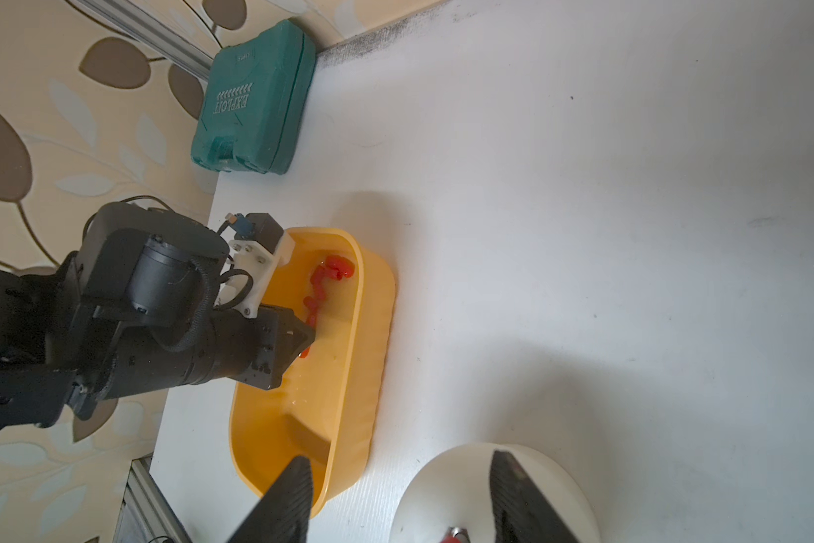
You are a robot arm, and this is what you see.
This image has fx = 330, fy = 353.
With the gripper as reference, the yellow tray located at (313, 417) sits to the left.
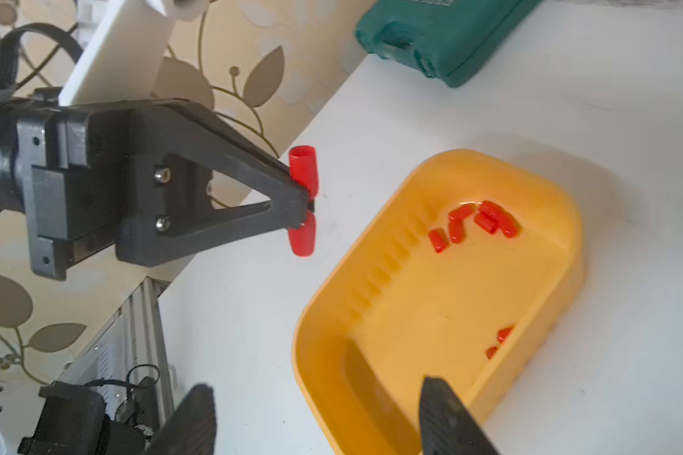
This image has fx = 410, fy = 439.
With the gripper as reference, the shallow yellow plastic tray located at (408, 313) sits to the right.
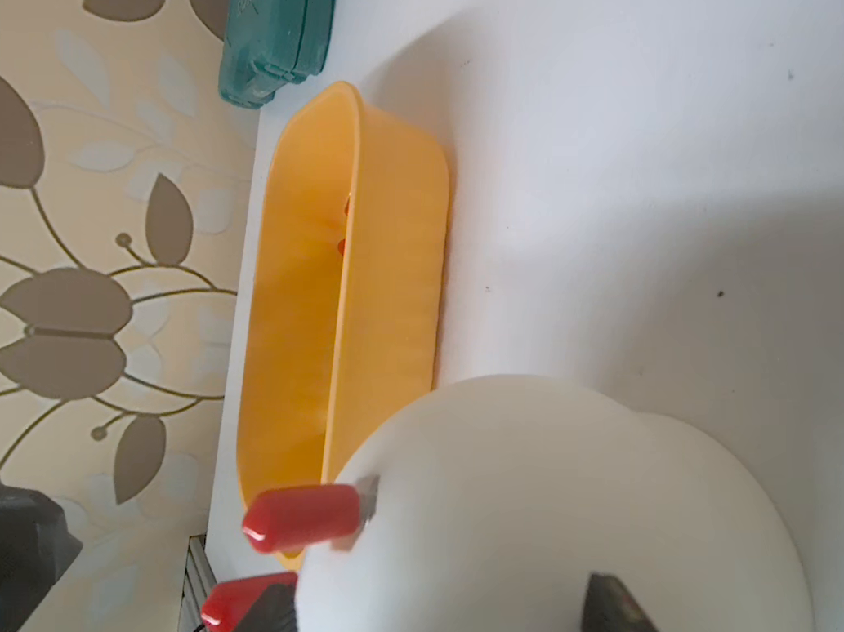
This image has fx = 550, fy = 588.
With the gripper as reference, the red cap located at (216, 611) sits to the left.
